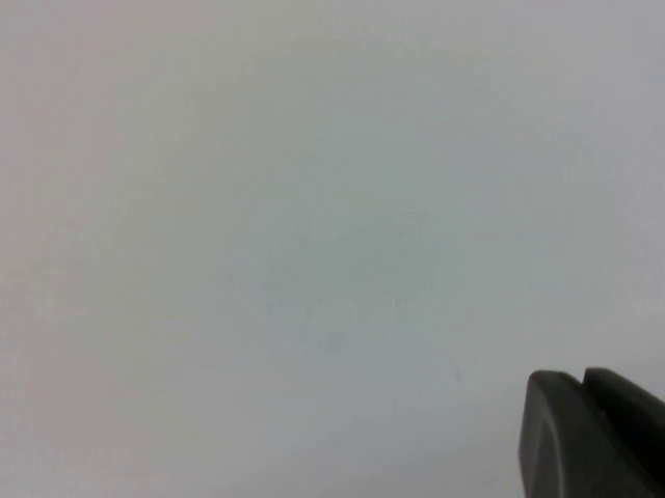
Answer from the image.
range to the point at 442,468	19.9 in.
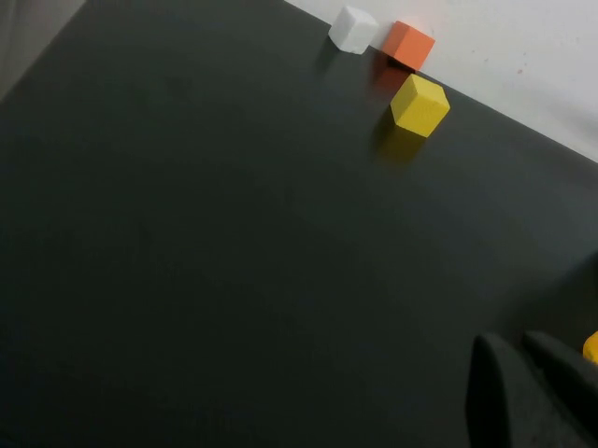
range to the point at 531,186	21.6 in.
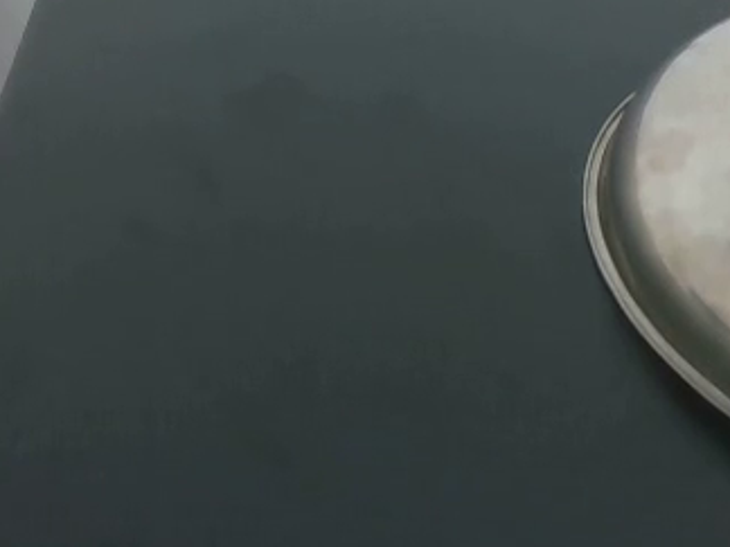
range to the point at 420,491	11.8 in.
